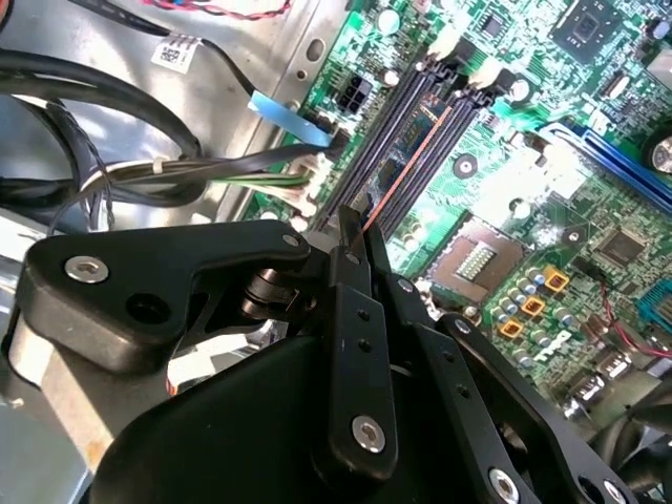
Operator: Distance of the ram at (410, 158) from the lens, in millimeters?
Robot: 191 mm.
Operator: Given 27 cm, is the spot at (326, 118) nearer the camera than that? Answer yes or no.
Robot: Yes.
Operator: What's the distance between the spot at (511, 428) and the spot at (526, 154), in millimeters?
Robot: 143 mm.
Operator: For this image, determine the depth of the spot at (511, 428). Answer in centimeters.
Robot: 9.5 cm.
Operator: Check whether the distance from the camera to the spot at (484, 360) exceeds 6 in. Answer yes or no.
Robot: No.
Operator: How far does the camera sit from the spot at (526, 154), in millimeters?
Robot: 197 mm.
